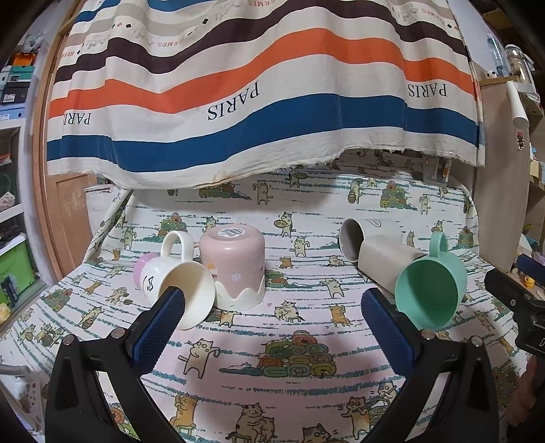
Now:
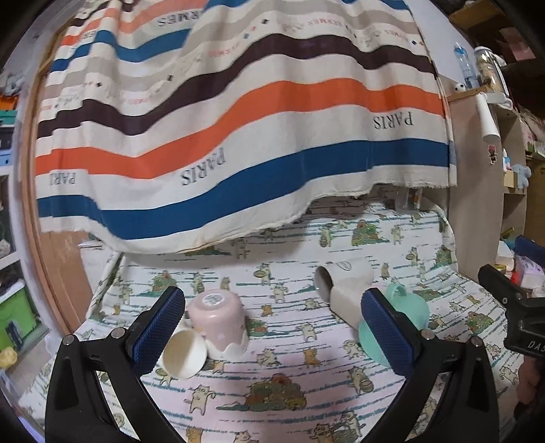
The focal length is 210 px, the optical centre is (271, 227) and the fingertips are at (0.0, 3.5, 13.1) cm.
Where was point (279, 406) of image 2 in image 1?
[302, 372]
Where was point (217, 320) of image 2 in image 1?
[234, 254]
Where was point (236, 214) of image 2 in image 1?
[264, 146]
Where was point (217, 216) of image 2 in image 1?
[243, 148]
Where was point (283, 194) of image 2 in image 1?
[319, 131]
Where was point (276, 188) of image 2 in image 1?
[311, 124]
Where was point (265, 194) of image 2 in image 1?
[299, 128]
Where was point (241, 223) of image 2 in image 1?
[269, 157]
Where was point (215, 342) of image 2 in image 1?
[227, 285]
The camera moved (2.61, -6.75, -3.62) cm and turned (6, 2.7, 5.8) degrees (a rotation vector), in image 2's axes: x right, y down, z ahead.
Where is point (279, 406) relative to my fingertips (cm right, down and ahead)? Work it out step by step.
Same point in image 1: (302, 372)
Lens distortion: too large to triangulate
Depth by eye ~ 18.3 cm
Right of the camera ~ 1.0 cm
Down from the camera ~ 21.5 cm
From the fingertips = (right, down, depth) - fingertips = (1.0, 21.5, 18.3) - (0.0, 3.5, 13.1) = (1.0, 18.0, 5.2) cm
Between the fingers? no
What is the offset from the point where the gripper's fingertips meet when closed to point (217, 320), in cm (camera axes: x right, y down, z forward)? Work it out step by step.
Same point in image 1: (234, 254)
Lens distortion: too large to triangulate
Depth by eye ~ 25.6 cm
Right of the camera ~ -7.3 cm
Down from the camera ~ 12.5 cm
From the fingertips = (right, down, depth) - fingertips = (-7.3, 12.5, 25.6) - (0.0, 3.5, 13.1) = (-7.3, 9.0, 12.5) cm
Between the fingers? no
